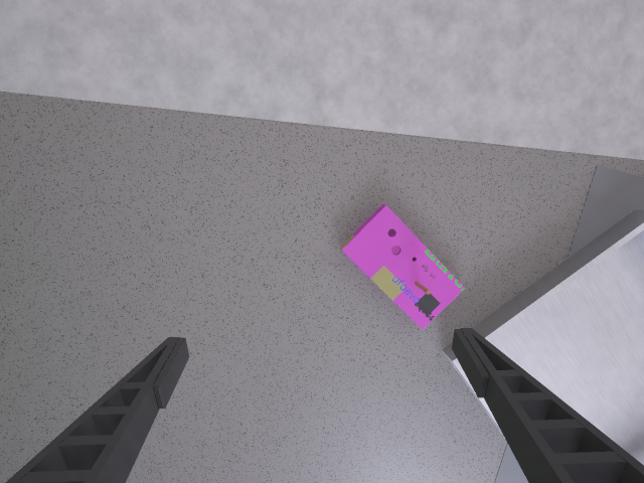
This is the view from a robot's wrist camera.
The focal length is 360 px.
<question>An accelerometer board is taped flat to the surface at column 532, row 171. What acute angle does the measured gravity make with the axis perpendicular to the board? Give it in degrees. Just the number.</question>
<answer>0</answer>
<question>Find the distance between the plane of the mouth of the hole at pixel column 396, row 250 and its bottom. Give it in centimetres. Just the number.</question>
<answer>0.4</answer>
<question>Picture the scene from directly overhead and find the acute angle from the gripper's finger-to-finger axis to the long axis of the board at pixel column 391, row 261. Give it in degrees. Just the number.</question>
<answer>46</answer>
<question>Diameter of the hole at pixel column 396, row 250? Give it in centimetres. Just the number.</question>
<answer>0.9</answer>
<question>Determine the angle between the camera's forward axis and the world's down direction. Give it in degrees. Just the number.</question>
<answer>11</answer>
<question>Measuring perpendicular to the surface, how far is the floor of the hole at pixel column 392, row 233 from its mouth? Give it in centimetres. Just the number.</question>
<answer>0.6</answer>
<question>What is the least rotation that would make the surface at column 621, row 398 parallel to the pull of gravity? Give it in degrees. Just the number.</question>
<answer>90</answer>
